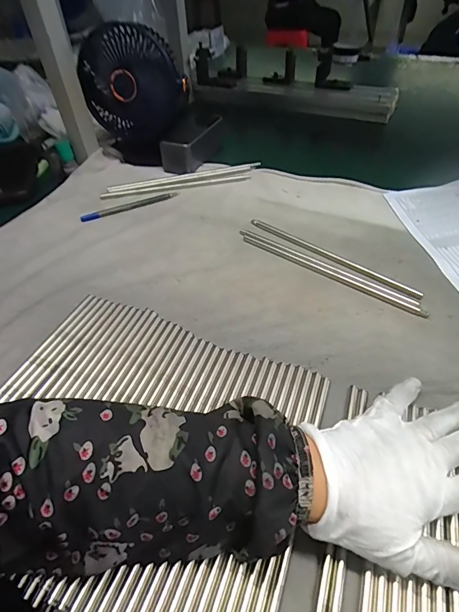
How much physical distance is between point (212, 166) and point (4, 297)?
0.366 m

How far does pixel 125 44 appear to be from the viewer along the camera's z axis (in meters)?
0.558

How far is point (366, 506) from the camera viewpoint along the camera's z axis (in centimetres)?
22.8

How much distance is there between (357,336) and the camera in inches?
14.78

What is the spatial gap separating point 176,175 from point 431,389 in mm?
472

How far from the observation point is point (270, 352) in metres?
0.366

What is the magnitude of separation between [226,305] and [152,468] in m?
0.231

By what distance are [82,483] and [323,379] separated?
0.697 ft

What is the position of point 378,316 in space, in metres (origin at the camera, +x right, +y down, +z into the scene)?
(0.152, 0.011, 0.394)

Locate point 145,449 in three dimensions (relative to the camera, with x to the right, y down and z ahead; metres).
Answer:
(-0.045, 0.077, 0.209)

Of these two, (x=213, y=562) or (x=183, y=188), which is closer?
(x=213, y=562)

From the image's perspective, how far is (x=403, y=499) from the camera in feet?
0.780

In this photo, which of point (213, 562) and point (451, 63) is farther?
point (451, 63)

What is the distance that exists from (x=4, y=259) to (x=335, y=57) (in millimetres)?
695

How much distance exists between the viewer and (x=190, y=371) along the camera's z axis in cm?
35.2

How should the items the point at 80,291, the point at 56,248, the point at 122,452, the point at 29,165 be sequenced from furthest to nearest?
the point at 29,165 → the point at 56,248 → the point at 80,291 → the point at 122,452

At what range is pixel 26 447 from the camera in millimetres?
194

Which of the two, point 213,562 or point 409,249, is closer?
point 213,562

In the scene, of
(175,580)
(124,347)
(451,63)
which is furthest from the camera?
(451,63)

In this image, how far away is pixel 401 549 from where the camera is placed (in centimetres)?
22.2

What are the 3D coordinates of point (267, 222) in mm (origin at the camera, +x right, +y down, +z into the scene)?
(50, -112, 518)

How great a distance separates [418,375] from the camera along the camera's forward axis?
33.9 centimetres

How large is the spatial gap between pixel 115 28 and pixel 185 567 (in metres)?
0.621
